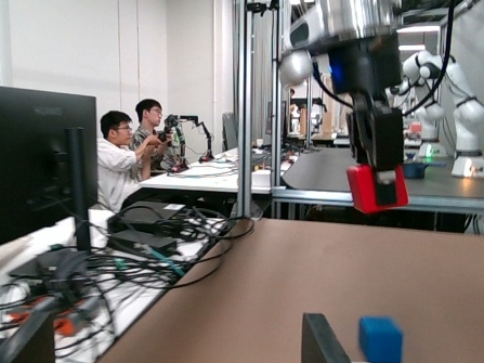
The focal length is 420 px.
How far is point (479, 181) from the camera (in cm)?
220.6
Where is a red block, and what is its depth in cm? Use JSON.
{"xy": [362, 186], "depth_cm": 46.2}
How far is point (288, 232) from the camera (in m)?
1.277
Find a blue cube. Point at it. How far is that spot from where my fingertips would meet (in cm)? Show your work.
Where the fingertips would meet: at (179, 321), depth ~ 16.4 cm
Blue cube: at (381, 338), depth ~ 61.4 cm
Forward = object depth - fingertip depth = 61.4 - 16.4 = 45.0 cm
Right of the fingertips ~ 26.9 cm
Down from the fingertips ~ 19.7 cm
Straight-line distance = sqrt(forward**2 + right**2 + down**2) = sqrt(45.0**2 + 26.9**2 + 19.7**2) = 56.0 cm
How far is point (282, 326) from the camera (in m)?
0.721
